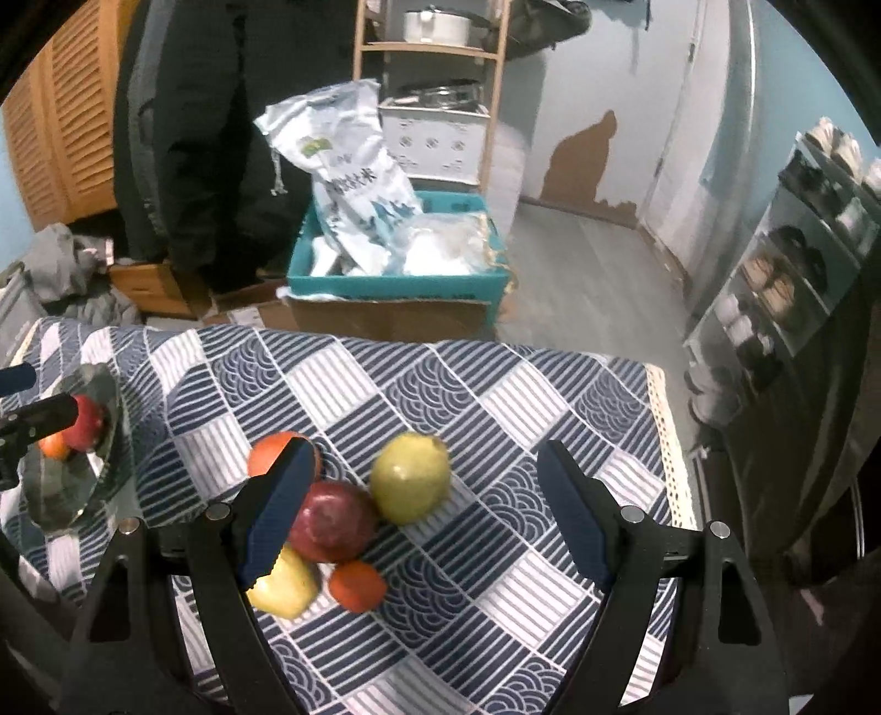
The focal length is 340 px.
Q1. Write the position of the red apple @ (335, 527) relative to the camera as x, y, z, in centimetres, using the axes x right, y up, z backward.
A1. (-6.8, -12.8, -22.4)

